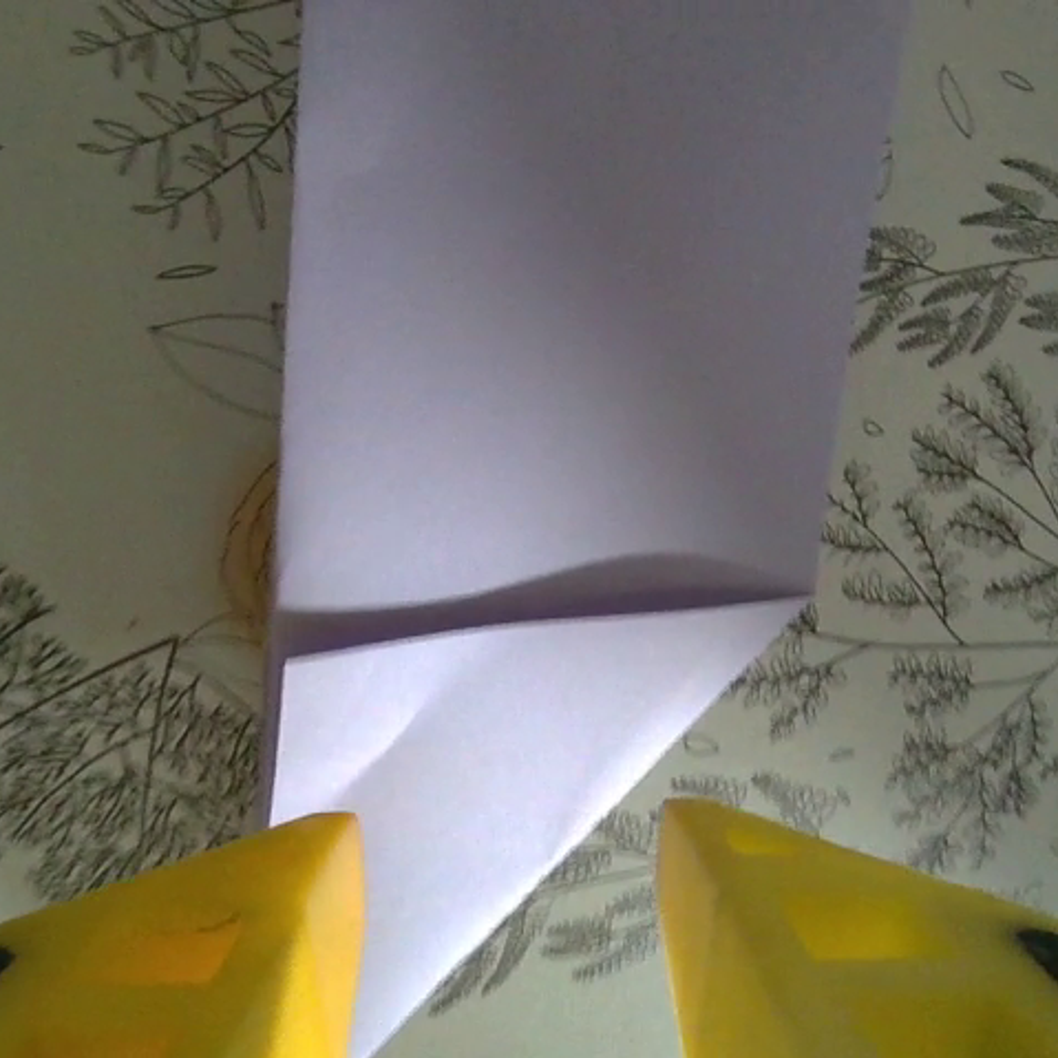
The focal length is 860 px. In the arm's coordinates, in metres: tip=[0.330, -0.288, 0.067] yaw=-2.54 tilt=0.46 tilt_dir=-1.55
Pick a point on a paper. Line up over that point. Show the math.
Paper: at (579, 219)
Spot straight below the gripper: (445, 745)
Offset right in the image ~ 0.021 m
Offset up in the image ~ 0.078 m
Image right, in the arm's axes = (cos(yaw), sin(yaw)) = (cos(-2.54), sin(-2.54)) = (-0.824, -0.566)
Image up, in the arm's axes = (-sin(yaw), cos(yaw)) = (0.566, -0.824)
Move = offset right * image right + offset up * image up = 0.021 * (-0.824, -0.566) + 0.078 * (0.566, -0.824) = (0.027, -0.076) m
Goal = tip + move = (0.330, -0.288) + (0.027, -0.076) = (0.357, -0.364) m
Distance to move = sqrt(0.027**2 + (-0.076)**2) = 0.081 m
Lined up to begin with (within 0.02 m)? 0.081 >= 0.02, so no
